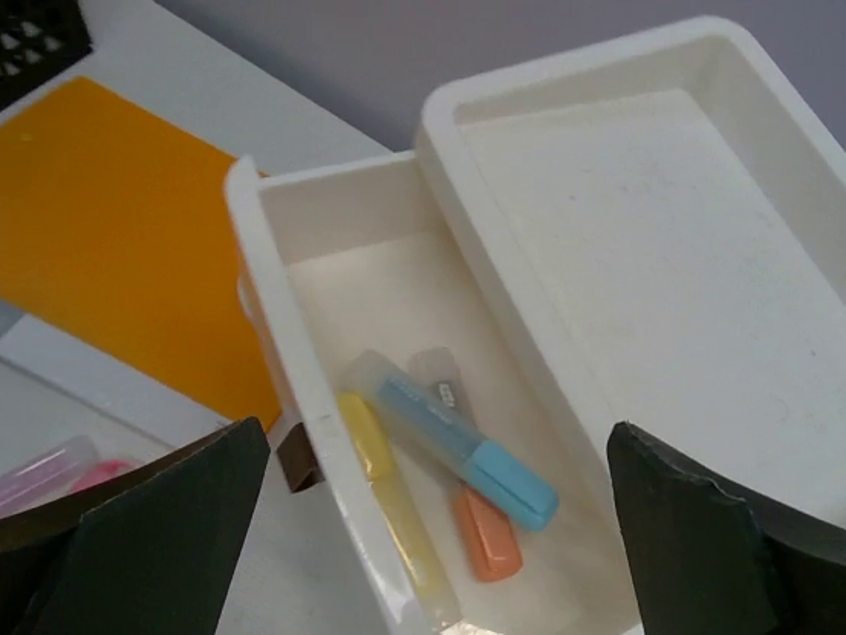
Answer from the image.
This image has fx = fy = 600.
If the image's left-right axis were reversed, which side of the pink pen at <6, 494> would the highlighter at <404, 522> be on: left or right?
left
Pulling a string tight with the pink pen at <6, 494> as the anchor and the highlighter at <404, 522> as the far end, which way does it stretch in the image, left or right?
right
